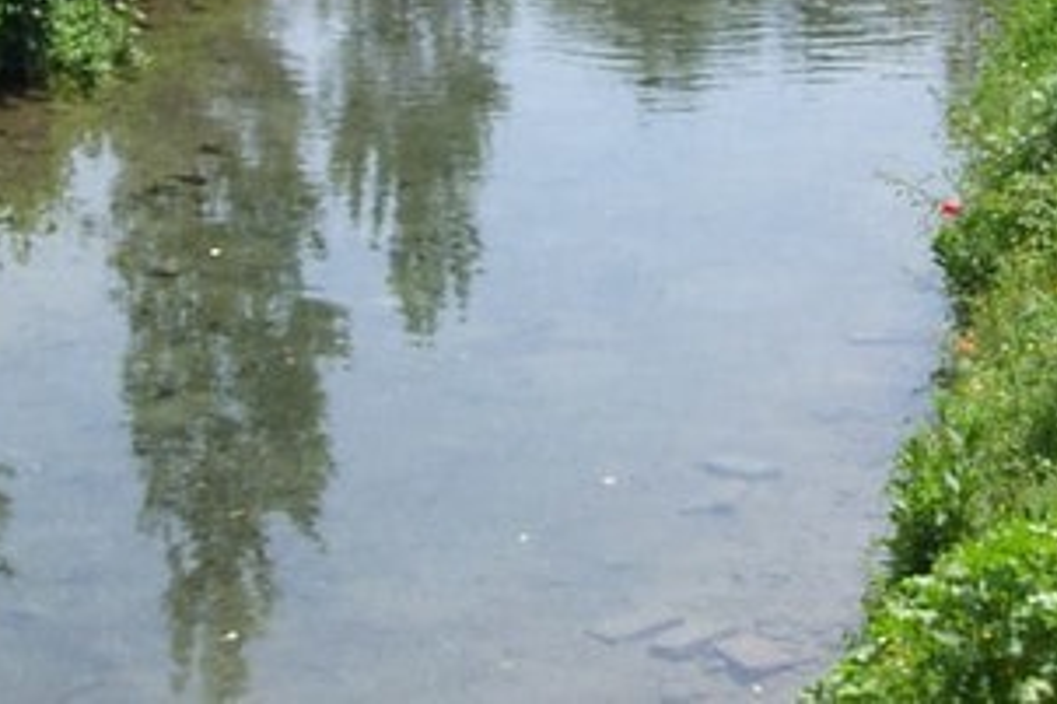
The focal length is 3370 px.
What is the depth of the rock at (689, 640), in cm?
1379.7
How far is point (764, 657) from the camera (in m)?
13.625
